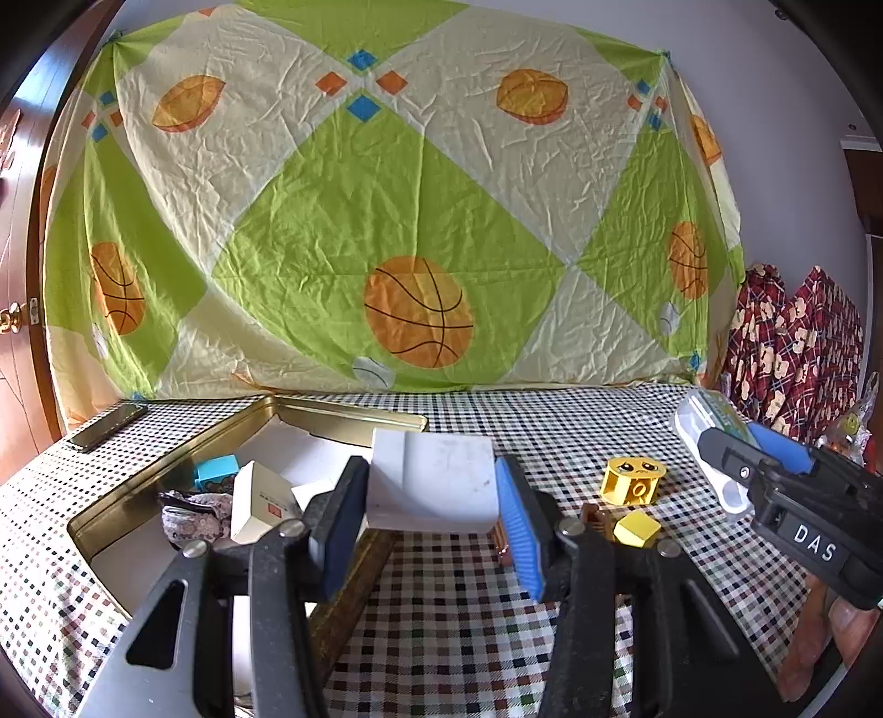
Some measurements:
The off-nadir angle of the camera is 76°.
